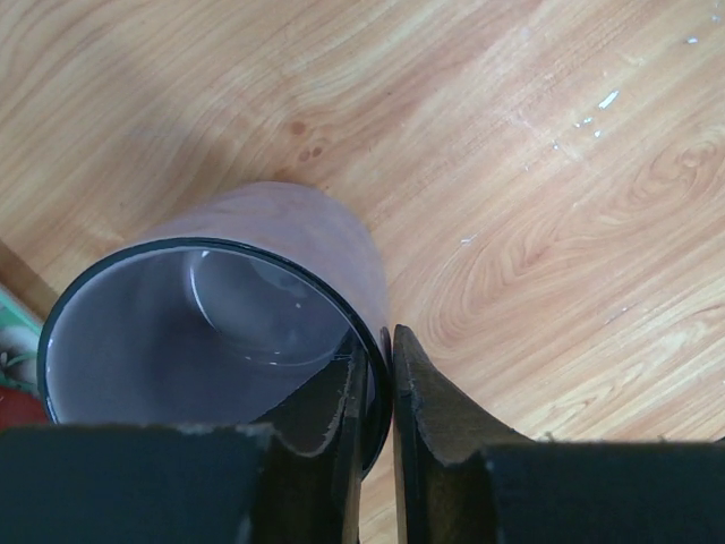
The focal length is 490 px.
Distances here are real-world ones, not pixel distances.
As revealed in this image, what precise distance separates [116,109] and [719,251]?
268 millimetres

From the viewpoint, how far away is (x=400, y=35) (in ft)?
0.59

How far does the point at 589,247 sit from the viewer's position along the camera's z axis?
0.22 m

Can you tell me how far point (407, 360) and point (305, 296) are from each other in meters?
0.10

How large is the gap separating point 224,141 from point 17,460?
17.2 cm

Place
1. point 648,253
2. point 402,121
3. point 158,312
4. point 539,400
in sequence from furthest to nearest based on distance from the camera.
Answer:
1. point 539,400
2. point 648,253
3. point 402,121
4. point 158,312

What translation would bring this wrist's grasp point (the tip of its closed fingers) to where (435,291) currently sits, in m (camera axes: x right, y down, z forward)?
(0.028, -0.010, 0.073)

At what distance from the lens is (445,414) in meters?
0.08

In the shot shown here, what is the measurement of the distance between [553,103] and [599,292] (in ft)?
0.30

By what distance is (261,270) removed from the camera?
0.20 meters

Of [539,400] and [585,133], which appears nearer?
[585,133]

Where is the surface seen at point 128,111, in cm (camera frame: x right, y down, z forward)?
(-8.6, -5.9, 18.4)

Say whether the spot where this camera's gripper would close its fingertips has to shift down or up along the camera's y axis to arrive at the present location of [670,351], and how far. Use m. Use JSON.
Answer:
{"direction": "down", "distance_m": 0.022}

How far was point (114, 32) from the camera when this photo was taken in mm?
174

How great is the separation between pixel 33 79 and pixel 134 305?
9.3 cm

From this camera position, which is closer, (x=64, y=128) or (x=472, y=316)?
(x=64, y=128)

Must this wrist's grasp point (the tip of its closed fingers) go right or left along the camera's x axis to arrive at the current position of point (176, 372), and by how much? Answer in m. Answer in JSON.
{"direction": "left", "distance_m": 0.070}

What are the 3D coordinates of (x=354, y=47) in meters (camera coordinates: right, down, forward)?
(-0.003, -0.083, 0.181)

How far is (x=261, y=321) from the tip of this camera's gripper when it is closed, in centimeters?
6.7

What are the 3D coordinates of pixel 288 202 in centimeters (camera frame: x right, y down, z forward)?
(-2.5, -2.4, 16.8)

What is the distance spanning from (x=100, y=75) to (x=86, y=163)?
0.03m

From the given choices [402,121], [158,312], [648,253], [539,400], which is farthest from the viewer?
[539,400]

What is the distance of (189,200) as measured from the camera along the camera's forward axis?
199mm

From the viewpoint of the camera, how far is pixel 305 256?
12.4cm

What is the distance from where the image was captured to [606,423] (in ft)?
0.85

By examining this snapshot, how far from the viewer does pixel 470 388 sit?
0.801 feet
